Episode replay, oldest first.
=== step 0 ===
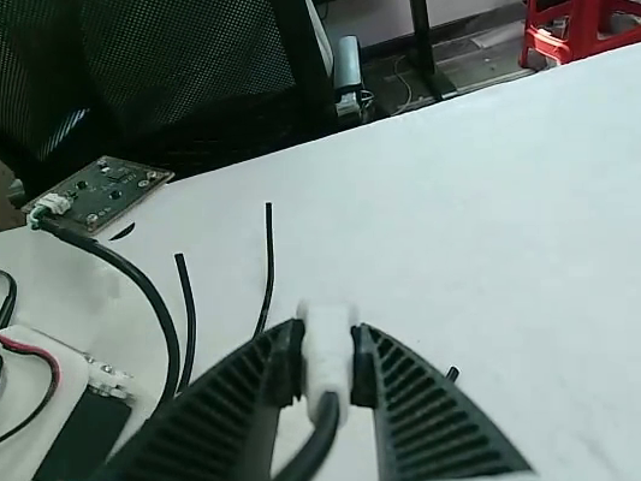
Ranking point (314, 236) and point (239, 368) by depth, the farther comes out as point (314, 236).
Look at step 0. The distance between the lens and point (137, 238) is 42.0cm.
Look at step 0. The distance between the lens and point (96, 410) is 26.9cm.
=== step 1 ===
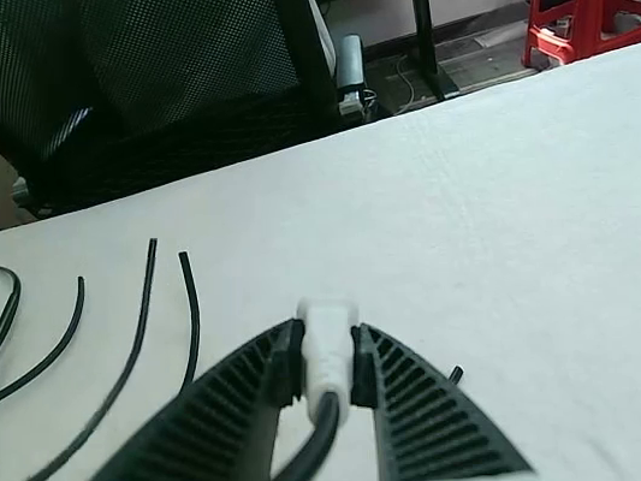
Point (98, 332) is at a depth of 35.4cm.
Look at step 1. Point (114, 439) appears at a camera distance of 28.8cm.
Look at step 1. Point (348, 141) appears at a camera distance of 44.7cm.
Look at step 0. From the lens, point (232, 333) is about 32.2cm away.
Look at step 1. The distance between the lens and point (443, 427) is 9.0cm.
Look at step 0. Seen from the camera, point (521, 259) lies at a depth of 30.4cm.
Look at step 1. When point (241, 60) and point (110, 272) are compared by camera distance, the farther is point (241, 60).
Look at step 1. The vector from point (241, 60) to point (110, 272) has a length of 39.9cm.
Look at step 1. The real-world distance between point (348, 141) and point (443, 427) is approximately 37.4cm.
